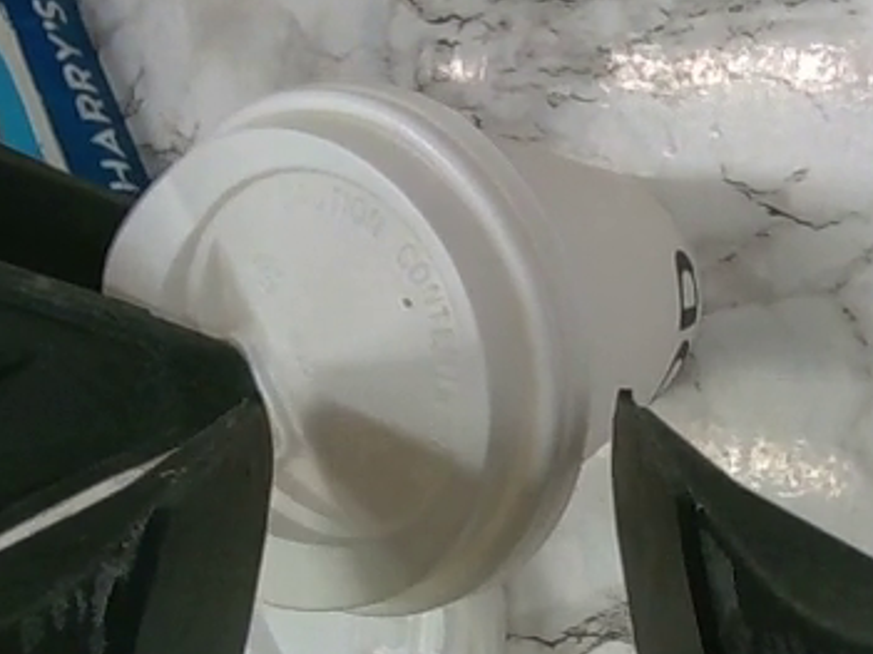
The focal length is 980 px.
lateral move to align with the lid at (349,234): Left 14 millimeters.
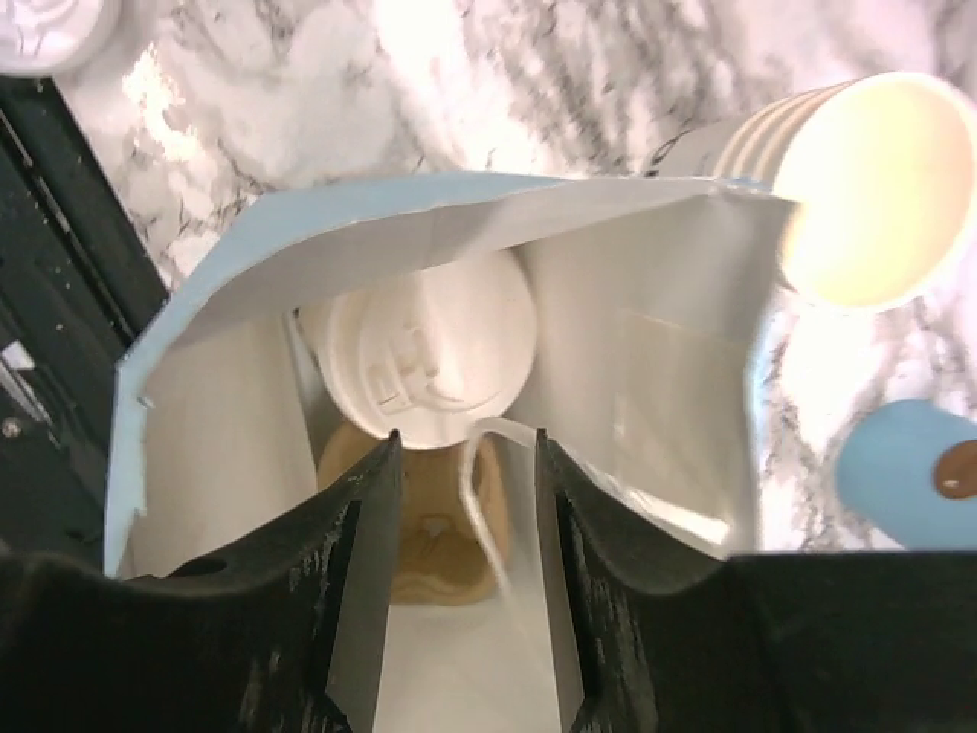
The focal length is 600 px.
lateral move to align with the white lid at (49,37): Left 195 millimeters.
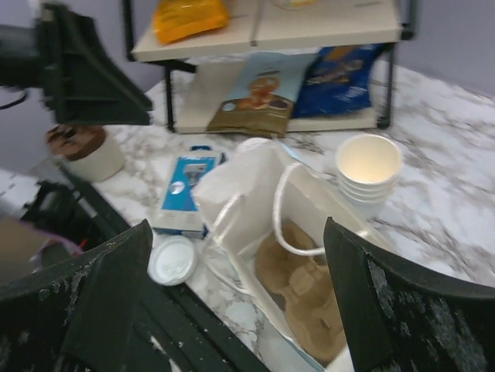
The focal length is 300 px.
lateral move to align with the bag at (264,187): Right 26 millimeters.
